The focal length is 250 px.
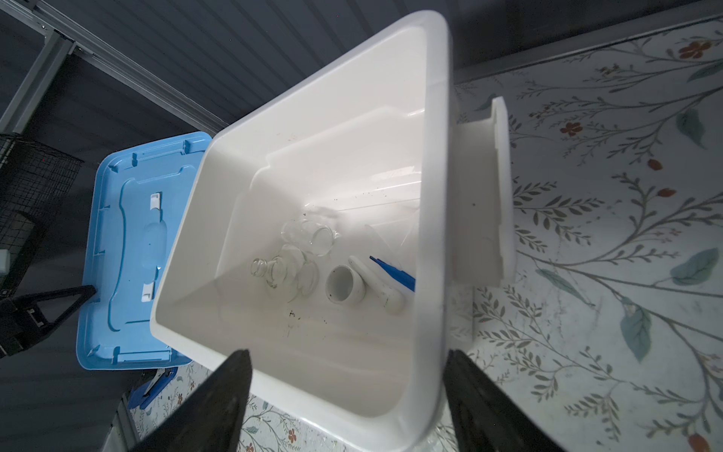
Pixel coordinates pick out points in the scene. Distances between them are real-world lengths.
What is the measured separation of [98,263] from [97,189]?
125mm

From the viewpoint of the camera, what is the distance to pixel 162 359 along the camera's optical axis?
1.211ft

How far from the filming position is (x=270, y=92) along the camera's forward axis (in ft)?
1.867

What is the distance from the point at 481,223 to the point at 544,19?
0.302m

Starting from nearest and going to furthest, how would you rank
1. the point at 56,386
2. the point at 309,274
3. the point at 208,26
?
the point at 309,274 → the point at 208,26 → the point at 56,386

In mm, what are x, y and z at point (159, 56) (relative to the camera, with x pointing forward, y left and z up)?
(558, 415, 340)

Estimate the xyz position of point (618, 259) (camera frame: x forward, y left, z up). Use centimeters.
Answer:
(19.7, -21.1, -2.8)

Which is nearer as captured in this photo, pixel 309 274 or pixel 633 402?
pixel 633 402

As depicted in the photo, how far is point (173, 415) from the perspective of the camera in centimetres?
6.4

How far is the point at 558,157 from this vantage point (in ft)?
0.796

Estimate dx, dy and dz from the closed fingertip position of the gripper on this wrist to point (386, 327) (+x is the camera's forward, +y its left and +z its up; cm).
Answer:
(19.8, -4.5, -6.6)

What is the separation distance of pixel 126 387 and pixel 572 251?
99.2 cm

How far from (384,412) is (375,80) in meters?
0.221

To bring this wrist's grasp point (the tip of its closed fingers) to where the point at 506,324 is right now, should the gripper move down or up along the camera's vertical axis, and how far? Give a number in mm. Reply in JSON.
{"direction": "down", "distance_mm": 38}

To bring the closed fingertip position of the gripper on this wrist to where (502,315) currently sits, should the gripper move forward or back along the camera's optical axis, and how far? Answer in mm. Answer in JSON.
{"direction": "forward", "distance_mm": 136}

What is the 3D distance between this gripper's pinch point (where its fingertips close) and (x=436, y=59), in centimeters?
15.5

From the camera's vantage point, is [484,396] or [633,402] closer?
[484,396]

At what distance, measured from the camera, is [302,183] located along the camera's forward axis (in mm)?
396

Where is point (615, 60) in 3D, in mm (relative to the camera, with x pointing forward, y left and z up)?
(239, -253, 141)

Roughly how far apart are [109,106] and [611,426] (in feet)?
3.138

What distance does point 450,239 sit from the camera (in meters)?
0.113

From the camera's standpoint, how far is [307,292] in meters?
0.381

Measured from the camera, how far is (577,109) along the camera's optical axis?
0.245 m

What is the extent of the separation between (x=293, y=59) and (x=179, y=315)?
1.368 feet

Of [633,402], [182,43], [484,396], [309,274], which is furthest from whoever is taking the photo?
[182,43]

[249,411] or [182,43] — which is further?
[182,43]

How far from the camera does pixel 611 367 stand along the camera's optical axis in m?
0.182
